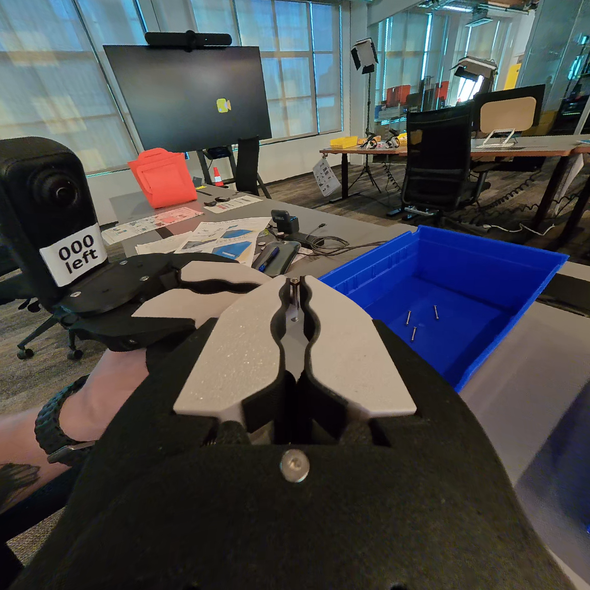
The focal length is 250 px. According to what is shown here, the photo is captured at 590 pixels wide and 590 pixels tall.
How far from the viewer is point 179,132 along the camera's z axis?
2930mm

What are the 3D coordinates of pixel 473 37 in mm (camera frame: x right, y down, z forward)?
(3538, -5098, 4909)

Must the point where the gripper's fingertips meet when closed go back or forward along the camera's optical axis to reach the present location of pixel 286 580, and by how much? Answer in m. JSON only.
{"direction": "back", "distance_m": 0.108}

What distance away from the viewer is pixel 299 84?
194.83 inches

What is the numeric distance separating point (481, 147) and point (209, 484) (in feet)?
8.999

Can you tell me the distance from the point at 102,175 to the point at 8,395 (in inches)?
142.21

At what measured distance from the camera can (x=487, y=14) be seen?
466.7cm

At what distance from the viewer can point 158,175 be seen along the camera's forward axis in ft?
4.779

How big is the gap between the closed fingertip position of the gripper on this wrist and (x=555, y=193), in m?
2.711

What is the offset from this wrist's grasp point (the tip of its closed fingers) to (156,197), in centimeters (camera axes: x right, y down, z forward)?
(-83.8, -57.9, 135.1)

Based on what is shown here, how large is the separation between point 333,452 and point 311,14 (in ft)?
22.615

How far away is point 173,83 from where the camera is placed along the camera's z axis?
2.719 m

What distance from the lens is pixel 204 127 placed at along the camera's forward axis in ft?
9.971

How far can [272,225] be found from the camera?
98.8cm

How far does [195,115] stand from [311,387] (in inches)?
149.05

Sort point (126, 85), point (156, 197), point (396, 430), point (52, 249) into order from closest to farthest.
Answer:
point (396, 430), point (52, 249), point (156, 197), point (126, 85)

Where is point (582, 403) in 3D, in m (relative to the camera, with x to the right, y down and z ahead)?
(0.318, 0.120, 0.274)

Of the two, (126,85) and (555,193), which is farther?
(126,85)

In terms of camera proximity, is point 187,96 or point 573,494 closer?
point 573,494

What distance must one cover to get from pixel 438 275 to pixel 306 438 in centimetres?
38.6

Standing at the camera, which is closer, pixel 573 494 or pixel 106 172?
pixel 573 494

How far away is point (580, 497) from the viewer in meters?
0.212

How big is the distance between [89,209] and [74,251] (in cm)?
2.9

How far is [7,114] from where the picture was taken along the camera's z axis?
10.161ft

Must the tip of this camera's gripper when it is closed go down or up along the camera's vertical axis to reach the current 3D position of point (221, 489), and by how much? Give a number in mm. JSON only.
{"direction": "down", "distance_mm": 45}

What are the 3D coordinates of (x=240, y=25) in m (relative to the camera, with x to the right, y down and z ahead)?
(-0.897, -4.406, 4.049)

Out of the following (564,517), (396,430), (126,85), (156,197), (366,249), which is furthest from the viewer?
(126,85)
